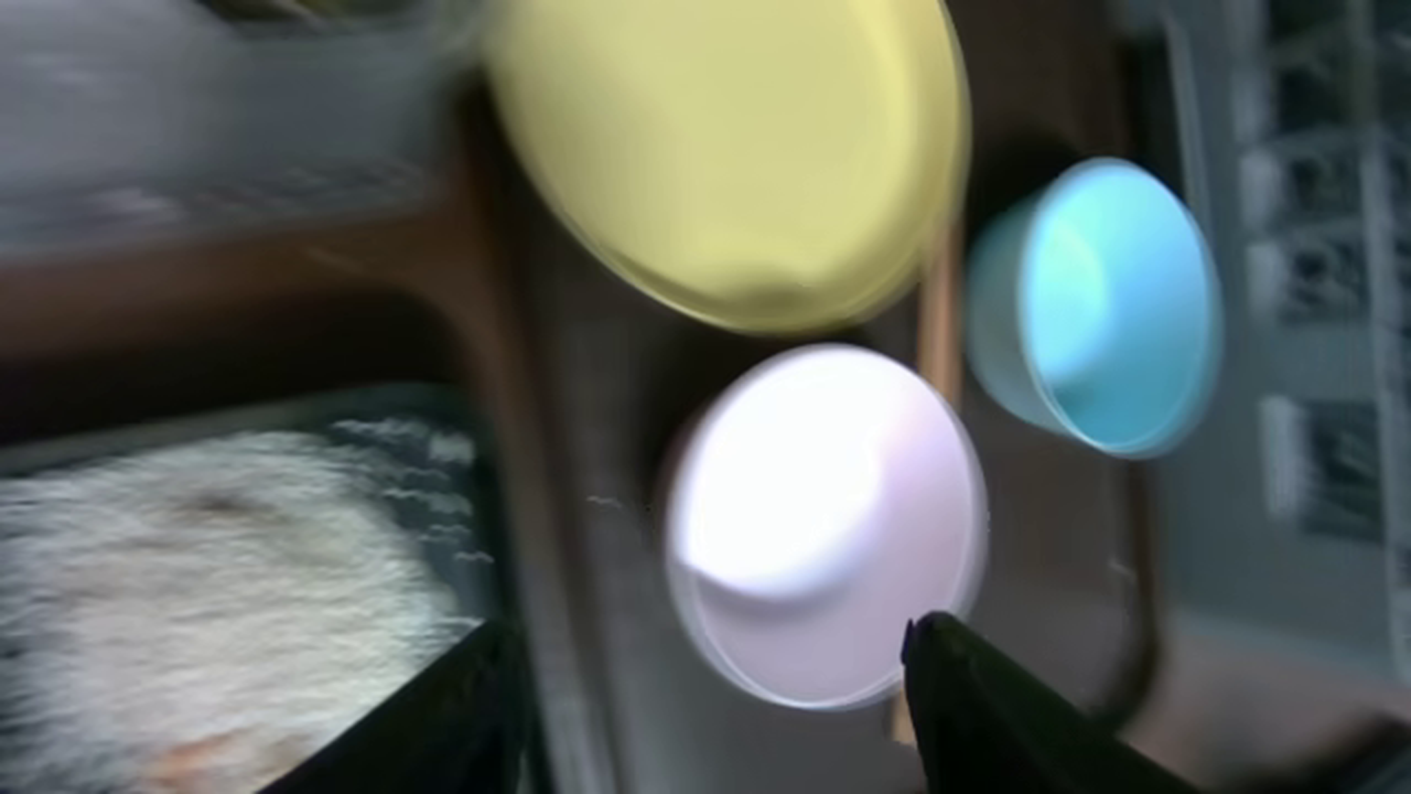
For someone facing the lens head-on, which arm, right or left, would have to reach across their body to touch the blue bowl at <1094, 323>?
right
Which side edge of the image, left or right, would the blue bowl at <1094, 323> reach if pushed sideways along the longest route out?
left
